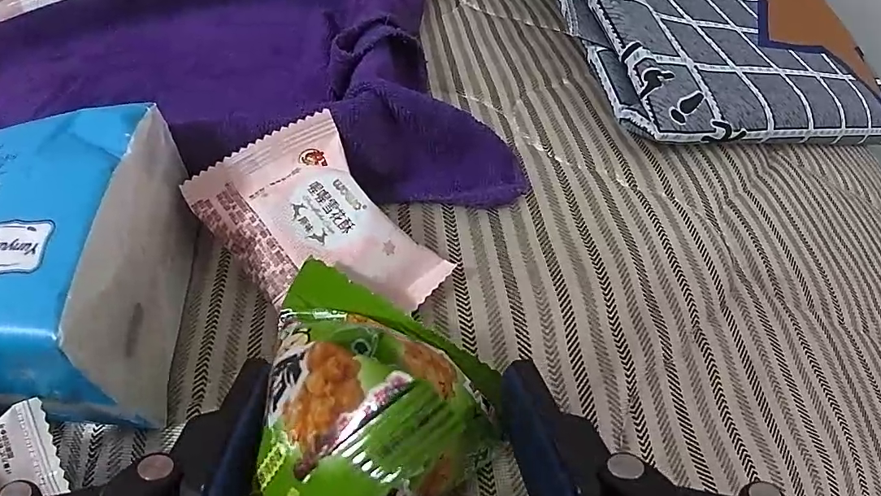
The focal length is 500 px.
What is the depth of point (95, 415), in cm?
11.2
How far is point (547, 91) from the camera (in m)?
0.234
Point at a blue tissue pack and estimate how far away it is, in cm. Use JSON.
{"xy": [15, 263], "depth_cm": 9.2}
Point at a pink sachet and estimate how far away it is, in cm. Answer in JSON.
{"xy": [285, 201], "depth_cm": 14.7}
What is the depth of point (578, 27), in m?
0.232
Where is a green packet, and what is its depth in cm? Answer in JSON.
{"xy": [380, 414], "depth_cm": 8.2}
